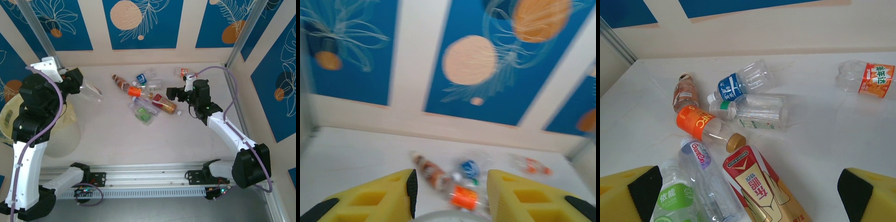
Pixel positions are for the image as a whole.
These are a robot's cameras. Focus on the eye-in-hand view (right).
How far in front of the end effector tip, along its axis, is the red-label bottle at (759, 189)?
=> 0.099 m
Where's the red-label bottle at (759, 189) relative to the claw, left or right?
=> right
